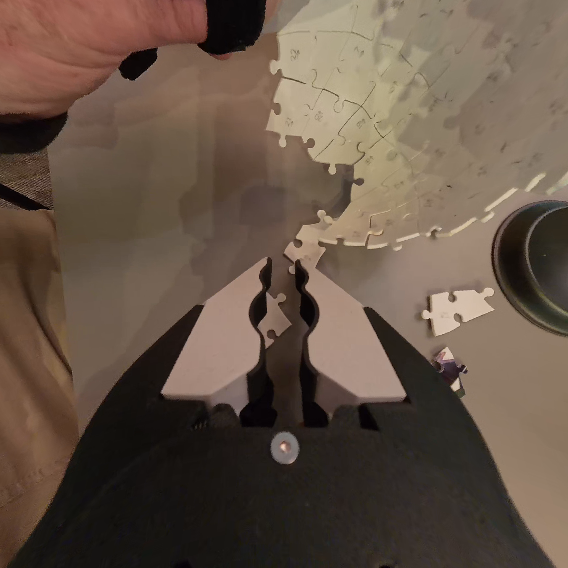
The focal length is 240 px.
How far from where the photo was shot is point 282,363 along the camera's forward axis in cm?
14.7

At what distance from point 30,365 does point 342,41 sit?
0.873ft

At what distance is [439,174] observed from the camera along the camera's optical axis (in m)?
0.13

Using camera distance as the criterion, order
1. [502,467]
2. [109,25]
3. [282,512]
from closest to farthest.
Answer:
[282,512]
[109,25]
[502,467]

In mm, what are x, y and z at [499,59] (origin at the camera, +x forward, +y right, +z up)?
(103, 93, 97)

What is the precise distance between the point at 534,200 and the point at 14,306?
362 mm

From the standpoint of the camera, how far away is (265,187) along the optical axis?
0.17 metres

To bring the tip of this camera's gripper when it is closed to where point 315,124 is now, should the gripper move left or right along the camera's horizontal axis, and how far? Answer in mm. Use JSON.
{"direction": "right", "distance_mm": 20}

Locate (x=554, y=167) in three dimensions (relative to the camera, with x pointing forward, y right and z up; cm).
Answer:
(8.1, 9.1, 3.9)

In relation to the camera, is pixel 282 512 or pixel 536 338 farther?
pixel 536 338

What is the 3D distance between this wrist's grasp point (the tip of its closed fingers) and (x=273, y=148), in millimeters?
88

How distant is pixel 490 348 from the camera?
5.79 inches

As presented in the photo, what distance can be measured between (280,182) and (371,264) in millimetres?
85

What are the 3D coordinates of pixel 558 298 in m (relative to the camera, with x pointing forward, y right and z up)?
(0.140, 0.161, -0.009)

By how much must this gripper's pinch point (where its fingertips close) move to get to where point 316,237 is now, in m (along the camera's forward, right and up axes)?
(0.008, 0.021, 0.017)

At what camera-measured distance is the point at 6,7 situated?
6.6 centimetres

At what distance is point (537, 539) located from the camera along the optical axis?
0.13 meters

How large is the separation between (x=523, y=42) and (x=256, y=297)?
14.7cm

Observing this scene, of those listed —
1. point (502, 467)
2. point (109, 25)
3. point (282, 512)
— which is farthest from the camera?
point (502, 467)

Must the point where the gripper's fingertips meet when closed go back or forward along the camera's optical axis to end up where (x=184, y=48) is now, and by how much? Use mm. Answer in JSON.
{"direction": "forward", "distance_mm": 39}

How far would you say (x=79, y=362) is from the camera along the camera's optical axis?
14.7 centimetres

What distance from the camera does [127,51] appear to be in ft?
0.28

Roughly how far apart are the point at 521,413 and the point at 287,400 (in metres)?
0.14

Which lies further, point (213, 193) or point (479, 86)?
point (213, 193)

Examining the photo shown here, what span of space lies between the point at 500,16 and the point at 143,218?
0.680 ft

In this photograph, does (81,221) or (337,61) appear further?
(81,221)

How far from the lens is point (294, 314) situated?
15.2 centimetres
